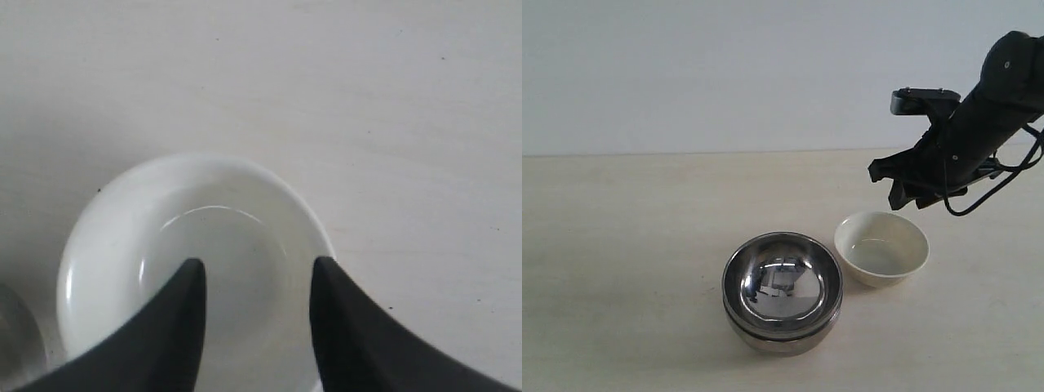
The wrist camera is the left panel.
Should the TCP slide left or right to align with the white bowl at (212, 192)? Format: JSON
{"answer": "left"}
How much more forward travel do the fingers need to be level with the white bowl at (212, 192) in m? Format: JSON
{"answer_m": 0.087}
